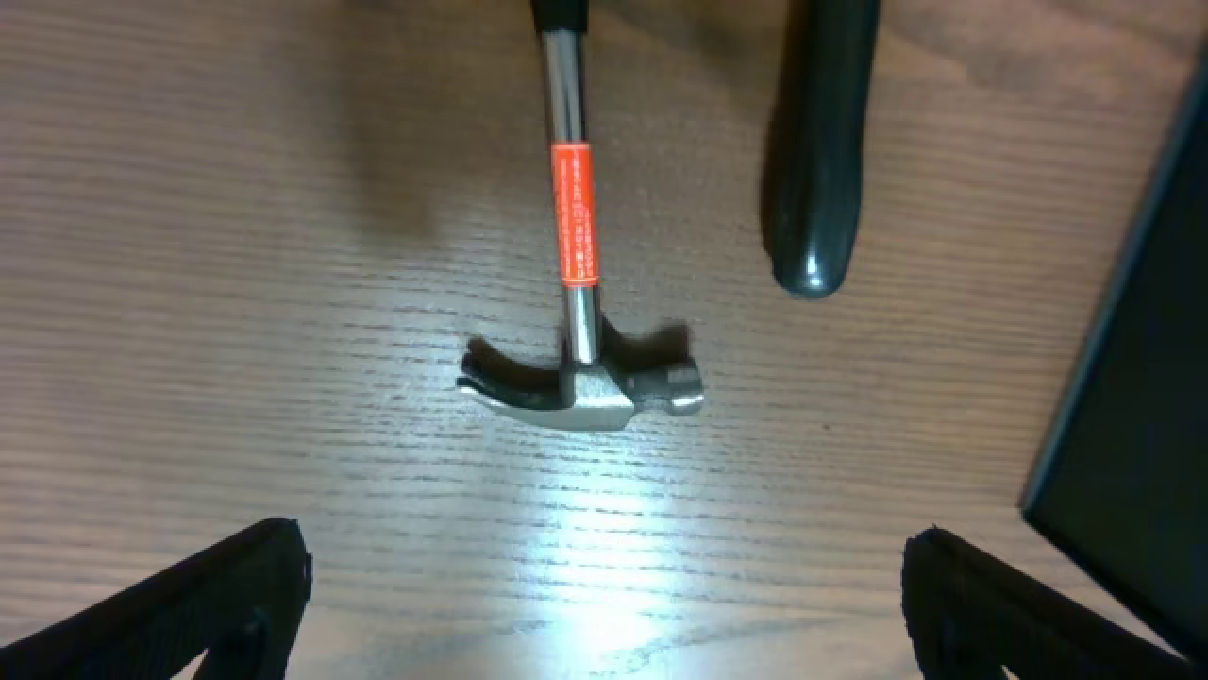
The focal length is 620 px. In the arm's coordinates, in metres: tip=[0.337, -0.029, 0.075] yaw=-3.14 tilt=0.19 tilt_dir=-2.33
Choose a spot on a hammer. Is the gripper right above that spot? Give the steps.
Hammer: pixel (589, 403)
Spot straight below the gripper: (568, 381)
Gap right in the image ≈ 0.006 m
Gap up in the image ≈ -0.006 m
Image right, in the arm's axes = (cos(yaw), sin(yaw)) = (cos(-3.14), sin(-3.14)) = (-1.000, -0.002)
Image up, in the arm's axes = (-sin(yaw), cos(yaw)) = (0.002, -1.000)
Move = gap right × image right + gap up × image up = 0.006 × (-1.000, -0.002) + (-0.006) × (0.002, -1.000) = (-0.006, 0.006) m
Goal = tip + move = (0.337, -0.029) + (-0.006, 0.006) = (0.331, -0.023) m
Distance to move = √((-0.006)² + 0.006²) = 0.008 m
Lined up (within 0.02 m)? 0.008 < 0.02, so yes
